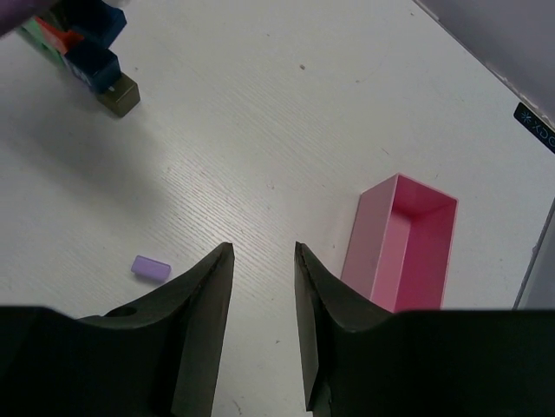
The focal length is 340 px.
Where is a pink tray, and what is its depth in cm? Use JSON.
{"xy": [395, 265], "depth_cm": 38.3}
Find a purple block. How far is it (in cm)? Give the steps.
Pixel: (149, 268)
Opposite edges: (133, 263), (169, 274)
Apparent span = √((169 - 133)² + (274 - 263)²) = 38 px
Actual span ≈ 3.1 cm
Depth = focal length · actual span / apparent span = 340 · 3.1 / 38 = 27.7 cm
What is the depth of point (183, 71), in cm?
36.5
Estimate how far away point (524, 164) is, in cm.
47.7
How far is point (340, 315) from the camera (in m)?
0.07
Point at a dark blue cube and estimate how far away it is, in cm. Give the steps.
Pixel: (91, 62)
Opposite edges: (79, 78), (108, 49)
Apparent span = √((108 - 79)² + (78 - 49)²) = 41 px
Actual span ≈ 3.6 cm
Depth = focal length · actual span / apparent span = 340 · 3.6 / 41 = 29.9 cm
